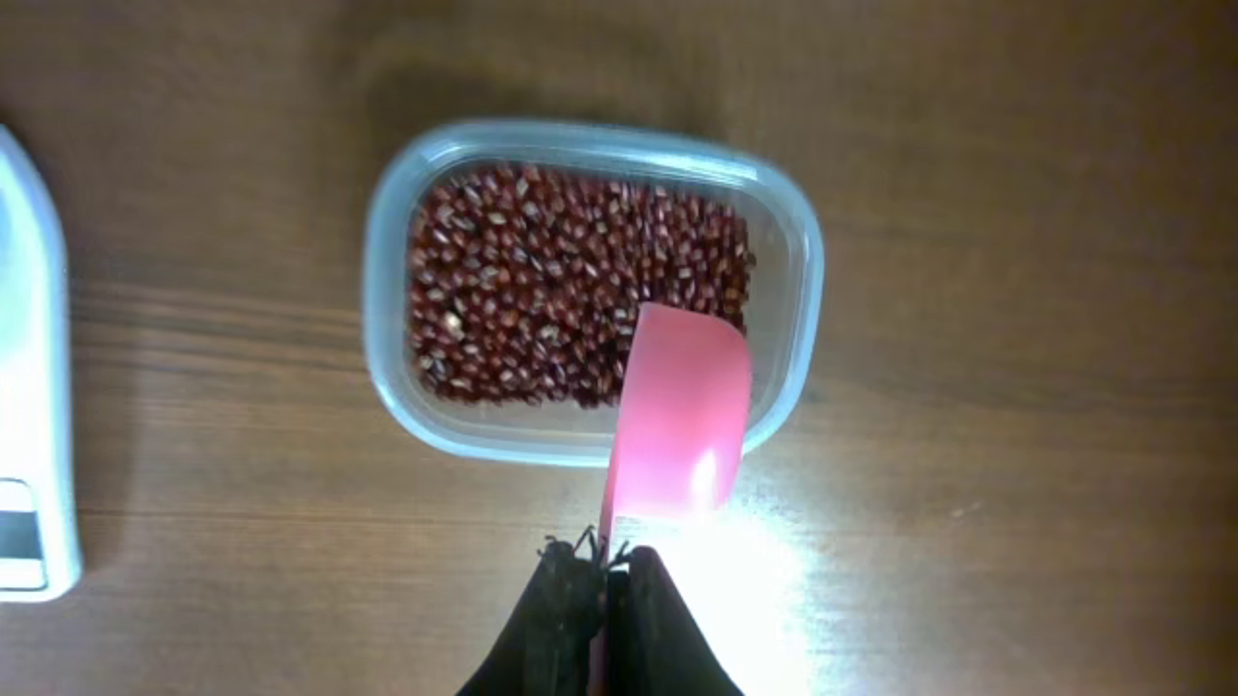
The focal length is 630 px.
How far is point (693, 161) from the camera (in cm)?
21.5
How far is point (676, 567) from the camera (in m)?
0.334
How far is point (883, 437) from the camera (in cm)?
33.7
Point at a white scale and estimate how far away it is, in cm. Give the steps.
Location: (41, 557)
Endpoints: (40, 178), (40, 600)
Apparent size = 600 - 178 = 422 px
Actual size ≈ 17.8 cm
Distance = focal length * actual size / apparent size = 630 * 17.8 / 422 = 26.6 cm
